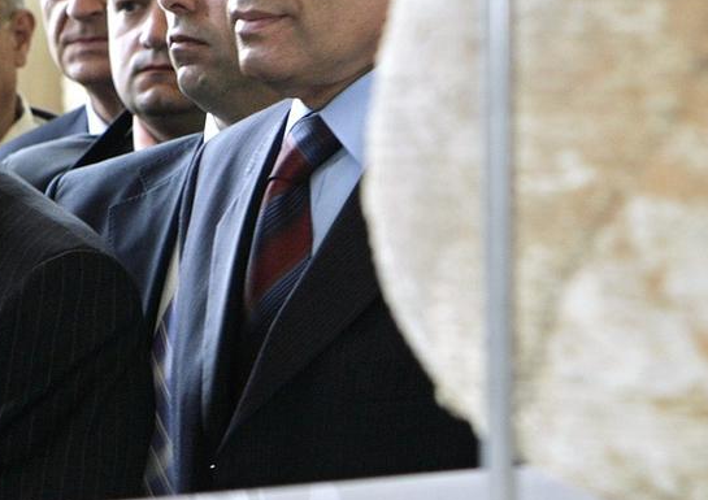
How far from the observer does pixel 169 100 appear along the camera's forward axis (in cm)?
637

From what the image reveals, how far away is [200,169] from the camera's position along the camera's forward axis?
15.9 feet

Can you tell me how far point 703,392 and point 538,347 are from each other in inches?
4.9

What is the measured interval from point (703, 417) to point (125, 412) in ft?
8.23

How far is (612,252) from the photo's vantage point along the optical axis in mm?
1503

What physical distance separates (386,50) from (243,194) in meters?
2.85

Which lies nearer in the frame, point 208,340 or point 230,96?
point 208,340

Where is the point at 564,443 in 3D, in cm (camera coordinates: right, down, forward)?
(15, 14, 161)

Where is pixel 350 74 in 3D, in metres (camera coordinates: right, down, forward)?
(-0.01, -0.36, 4.65)

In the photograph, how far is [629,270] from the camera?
1497mm

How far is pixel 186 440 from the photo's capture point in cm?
427

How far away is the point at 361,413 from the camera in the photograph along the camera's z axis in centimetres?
403

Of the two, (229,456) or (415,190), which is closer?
(415,190)

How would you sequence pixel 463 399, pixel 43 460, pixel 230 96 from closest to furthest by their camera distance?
pixel 463 399
pixel 43 460
pixel 230 96

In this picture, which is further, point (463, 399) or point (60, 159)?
point (60, 159)

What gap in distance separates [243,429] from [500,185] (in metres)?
2.59

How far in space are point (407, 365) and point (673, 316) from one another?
2589 millimetres

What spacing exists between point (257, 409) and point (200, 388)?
0.87 feet

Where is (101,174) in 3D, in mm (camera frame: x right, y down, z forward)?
(-571, -172, 5148)

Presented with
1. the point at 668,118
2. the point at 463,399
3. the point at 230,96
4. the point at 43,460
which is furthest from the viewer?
the point at 230,96

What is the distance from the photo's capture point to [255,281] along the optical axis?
436 centimetres

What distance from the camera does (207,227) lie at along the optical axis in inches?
182

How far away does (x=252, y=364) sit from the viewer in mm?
4212
